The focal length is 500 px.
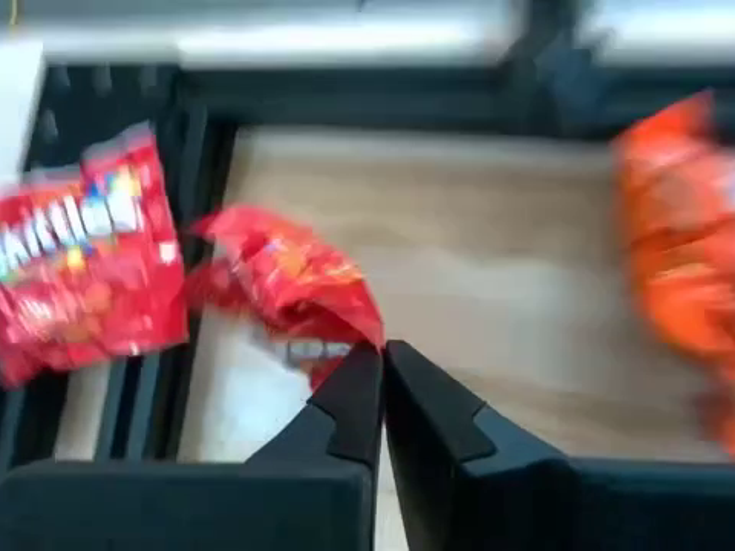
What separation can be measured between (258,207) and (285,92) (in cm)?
4.1

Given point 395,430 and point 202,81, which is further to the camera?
point 202,81

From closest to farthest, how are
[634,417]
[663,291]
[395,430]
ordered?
[395,430]
[663,291]
[634,417]

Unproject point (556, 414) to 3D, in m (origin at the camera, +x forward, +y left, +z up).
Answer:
(0.146, -0.054, -0.040)

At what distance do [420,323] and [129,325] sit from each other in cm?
9.3

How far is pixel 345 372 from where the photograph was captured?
8.5cm

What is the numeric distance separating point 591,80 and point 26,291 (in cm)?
18.5

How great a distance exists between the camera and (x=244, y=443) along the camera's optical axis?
0.167 meters

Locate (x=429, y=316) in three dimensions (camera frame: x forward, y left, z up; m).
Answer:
(0.158, -0.019, -0.013)

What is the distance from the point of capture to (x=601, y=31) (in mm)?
155

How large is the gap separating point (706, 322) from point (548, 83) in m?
0.069

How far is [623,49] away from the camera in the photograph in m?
0.152

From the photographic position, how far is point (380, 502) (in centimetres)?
15.4

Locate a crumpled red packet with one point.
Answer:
[291, 283]

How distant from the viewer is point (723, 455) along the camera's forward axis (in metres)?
0.134

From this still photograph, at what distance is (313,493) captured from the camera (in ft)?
0.113

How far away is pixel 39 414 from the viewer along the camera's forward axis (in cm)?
17.5

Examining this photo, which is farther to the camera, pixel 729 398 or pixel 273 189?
pixel 273 189
